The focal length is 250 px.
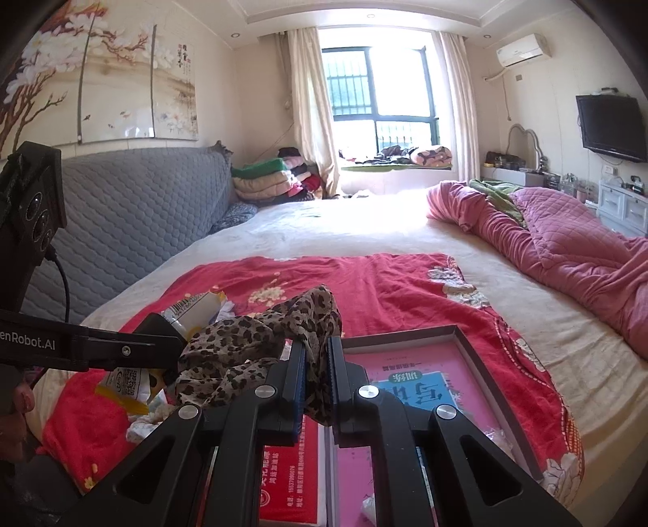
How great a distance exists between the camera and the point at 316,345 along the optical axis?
0.117 meters

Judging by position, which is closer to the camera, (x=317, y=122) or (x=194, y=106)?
(x=194, y=106)

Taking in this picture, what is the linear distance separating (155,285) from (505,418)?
3.193ft

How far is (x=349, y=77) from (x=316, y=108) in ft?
4.098

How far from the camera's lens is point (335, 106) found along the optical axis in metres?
3.003

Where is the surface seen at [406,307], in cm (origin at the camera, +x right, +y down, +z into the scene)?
(17.7, 6.1, 48.7)

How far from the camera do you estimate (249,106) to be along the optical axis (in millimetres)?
2416

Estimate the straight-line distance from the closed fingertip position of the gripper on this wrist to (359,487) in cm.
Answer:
20.0

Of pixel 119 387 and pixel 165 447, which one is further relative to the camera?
pixel 119 387

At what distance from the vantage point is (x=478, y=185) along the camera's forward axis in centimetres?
93.7

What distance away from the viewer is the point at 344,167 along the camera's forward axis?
2771mm

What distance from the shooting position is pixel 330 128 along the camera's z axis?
2360 millimetres

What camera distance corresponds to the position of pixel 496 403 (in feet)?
0.774

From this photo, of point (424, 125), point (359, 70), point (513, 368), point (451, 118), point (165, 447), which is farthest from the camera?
point (424, 125)

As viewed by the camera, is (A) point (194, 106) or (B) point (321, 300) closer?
(B) point (321, 300)

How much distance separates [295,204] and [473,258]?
4.480 ft

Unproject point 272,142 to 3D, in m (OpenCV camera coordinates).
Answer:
(-0.545, -1.566, 2.576)

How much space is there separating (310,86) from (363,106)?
113.7cm

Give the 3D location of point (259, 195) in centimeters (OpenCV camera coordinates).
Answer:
(-48.0, -66.5, 190.7)

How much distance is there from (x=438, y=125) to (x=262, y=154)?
261.1 centimetres

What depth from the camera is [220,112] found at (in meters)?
1.992

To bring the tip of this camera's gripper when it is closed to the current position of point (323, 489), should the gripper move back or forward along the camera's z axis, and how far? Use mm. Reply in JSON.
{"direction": "forward", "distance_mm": 28}

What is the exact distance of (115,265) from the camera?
713 millimetres

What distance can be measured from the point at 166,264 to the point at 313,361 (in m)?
1.064

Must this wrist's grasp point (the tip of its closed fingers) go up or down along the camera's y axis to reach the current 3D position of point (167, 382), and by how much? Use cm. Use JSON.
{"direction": "down", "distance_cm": 2.6}

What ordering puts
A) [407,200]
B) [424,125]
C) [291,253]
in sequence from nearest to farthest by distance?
[291,253] < [407,200] < [424,125]

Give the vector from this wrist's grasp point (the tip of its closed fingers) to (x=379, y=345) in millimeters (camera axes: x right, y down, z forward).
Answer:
(96, 72, 257)
